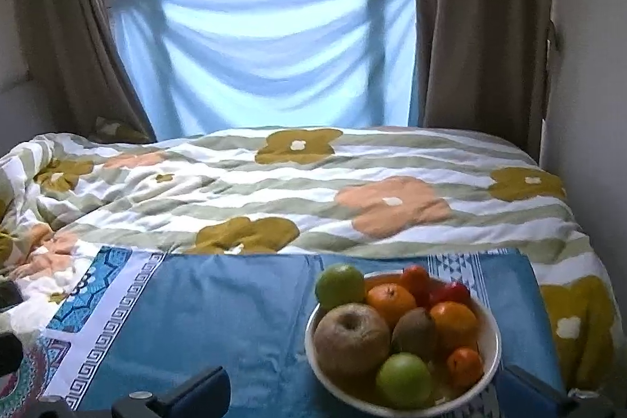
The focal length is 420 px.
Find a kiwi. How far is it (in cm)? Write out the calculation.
Location: (414, 333)
Edges: (395, 326), (437, 338)
Size in pixels = √((437 - 395)² + (338 - 326)²) = 44 px
Physical size ≈ 4.2 cm
Distance = focal length · physical size / size in pixels = 420 · 4.2 / 44 = 40.1 cm
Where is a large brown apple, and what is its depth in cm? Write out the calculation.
Location: (351, 339)
Edges: (316, 359), (388, 326)
Size in pixels = √((388 - 316)² + (359 - 326)²) = 79 px
Physical size ≈ 7.5 cm
Distance = focal length · physical size / size in pixels = 420 · 7.5 / 79 = 39.9 cm
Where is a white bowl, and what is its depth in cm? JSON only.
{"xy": [490, 338], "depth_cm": 42.9}
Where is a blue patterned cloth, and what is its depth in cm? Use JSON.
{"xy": [254, 318], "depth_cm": 50.1}
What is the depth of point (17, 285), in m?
0.848
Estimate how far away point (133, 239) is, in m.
1.010
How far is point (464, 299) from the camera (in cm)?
46.7
